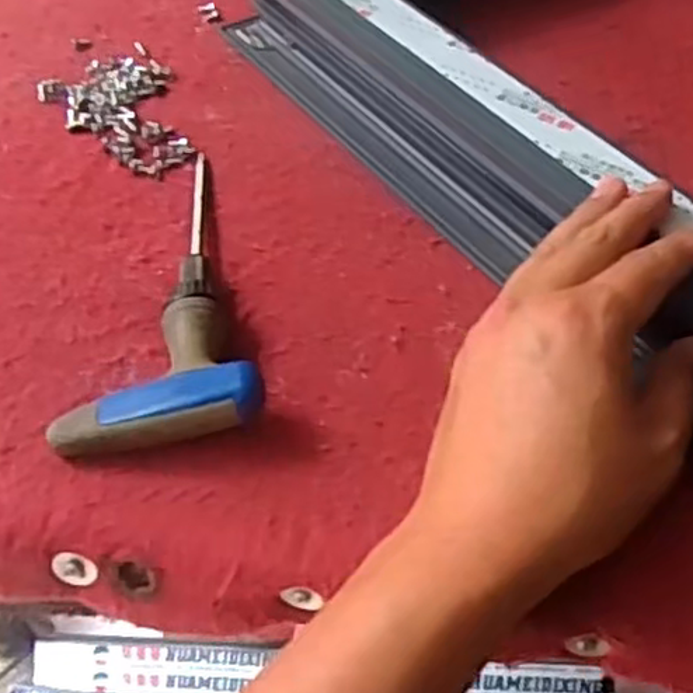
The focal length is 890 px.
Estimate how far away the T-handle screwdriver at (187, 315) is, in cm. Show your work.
Edges: (205, 156), (47, 444)
Physical size parallel to the image plane ≈ 16.2 cm
Apparent size = sqrt((205 - 47)^2 + (444 - 156)^2) = 328 px
Depth = focal length * physical size / apparent size = 890 * 16.2 / 328 = 44.0 cm
